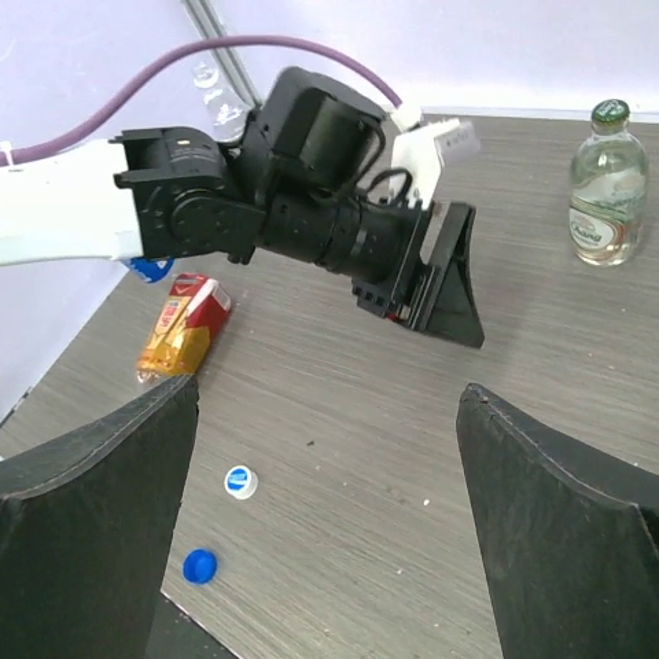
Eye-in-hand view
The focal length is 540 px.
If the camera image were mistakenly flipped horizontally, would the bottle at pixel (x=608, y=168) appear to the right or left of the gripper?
left
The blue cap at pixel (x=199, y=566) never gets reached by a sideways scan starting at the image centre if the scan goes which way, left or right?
right
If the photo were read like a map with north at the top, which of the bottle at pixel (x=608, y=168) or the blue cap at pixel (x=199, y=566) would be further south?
the blue cap
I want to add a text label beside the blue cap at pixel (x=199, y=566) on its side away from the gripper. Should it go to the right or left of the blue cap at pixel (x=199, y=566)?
left
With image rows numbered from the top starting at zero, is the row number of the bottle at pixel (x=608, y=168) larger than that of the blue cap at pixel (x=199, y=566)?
no
